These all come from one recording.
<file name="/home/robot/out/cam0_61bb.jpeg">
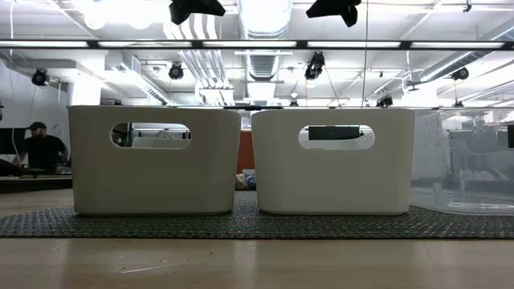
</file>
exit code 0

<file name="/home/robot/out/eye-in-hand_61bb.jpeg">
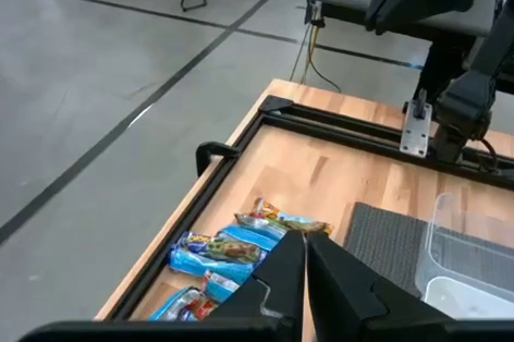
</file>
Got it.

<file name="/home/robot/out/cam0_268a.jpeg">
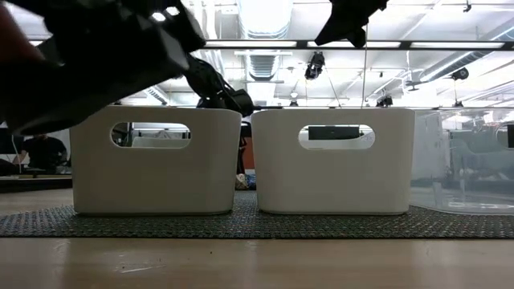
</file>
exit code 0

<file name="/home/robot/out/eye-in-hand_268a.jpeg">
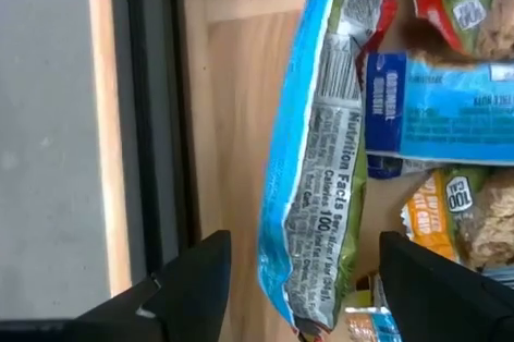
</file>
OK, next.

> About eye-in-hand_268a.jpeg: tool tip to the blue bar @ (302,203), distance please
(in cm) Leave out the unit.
1.4
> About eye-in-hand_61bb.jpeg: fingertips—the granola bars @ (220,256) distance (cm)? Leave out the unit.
40.7
